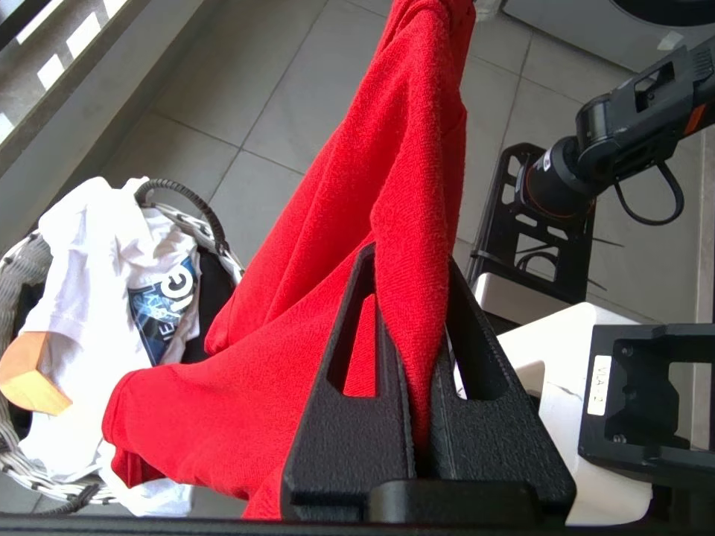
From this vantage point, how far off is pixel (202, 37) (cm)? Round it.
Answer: 125 cm
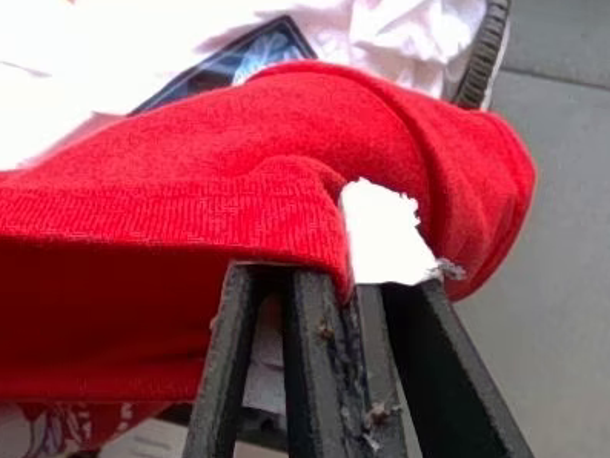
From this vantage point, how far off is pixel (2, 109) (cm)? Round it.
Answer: 66 cm
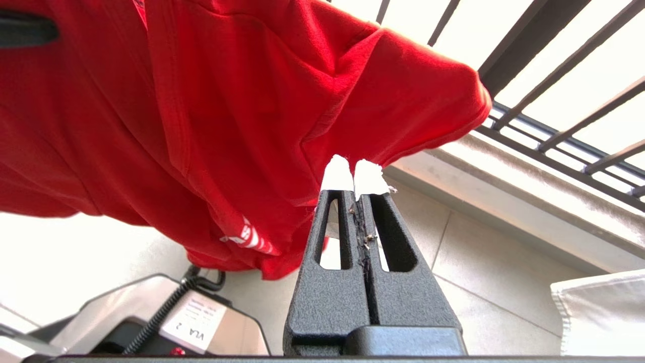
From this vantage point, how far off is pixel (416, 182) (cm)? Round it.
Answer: 109 cm
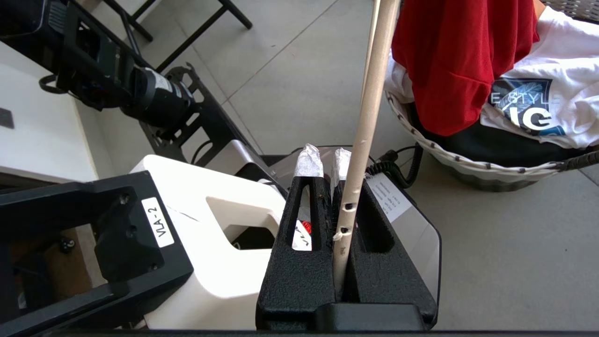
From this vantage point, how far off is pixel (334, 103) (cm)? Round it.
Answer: 98 cm
